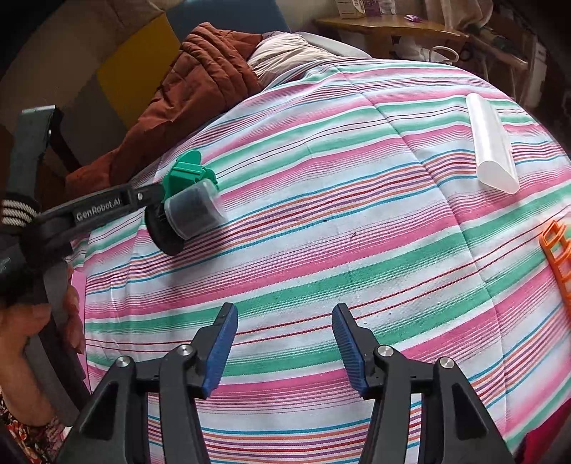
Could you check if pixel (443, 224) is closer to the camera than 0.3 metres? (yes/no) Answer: Yes.
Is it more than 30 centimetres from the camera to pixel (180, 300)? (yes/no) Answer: No.
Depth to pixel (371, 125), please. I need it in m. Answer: 0.199 metres.
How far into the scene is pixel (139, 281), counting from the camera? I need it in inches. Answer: 8.2 inches.
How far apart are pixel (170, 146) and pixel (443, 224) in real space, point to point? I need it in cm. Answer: 39.1 centimetres.
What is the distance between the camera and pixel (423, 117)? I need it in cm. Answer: 18.2 centimetres.
